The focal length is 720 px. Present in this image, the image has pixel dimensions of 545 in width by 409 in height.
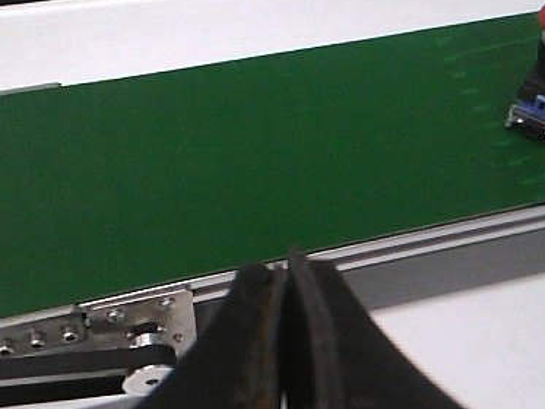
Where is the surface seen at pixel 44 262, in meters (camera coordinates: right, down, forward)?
(-0.111, 0.028, 0.356)

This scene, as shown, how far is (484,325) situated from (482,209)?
7.8 cm

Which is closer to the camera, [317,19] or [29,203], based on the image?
[29,203]

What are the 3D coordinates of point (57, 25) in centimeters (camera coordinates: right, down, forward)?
(-17.3, -14.4, 57.4)

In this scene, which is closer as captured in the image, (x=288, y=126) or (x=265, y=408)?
(x=265, y=408)

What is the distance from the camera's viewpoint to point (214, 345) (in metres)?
0.085

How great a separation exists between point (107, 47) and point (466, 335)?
1.120 ft

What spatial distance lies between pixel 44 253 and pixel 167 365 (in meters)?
0.081

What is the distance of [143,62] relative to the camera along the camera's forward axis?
549mm

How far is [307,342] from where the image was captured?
0.296 feet

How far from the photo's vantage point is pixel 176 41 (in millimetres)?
563

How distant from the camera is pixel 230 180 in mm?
388

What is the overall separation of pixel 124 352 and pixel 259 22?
1.054ft

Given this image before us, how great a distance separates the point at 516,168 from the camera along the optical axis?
39.3 centimetres

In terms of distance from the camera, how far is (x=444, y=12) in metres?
0.589

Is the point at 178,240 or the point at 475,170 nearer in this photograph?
the point at 178,240

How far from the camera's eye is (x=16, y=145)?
1.324 ft

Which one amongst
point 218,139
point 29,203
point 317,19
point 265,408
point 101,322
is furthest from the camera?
point 317,19

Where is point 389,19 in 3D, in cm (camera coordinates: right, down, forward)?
(9.6, -15.2, 58.4)

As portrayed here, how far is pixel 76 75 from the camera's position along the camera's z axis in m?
0.538

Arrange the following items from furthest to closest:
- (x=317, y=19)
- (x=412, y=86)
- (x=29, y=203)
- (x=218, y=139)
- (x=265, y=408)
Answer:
(x=317, y=19)
(x=412, y=86)
(x=218, y=139)
(x=29, y=203)
(x=265, y=408)

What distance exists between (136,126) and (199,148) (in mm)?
41

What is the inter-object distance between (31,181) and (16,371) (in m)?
0.104
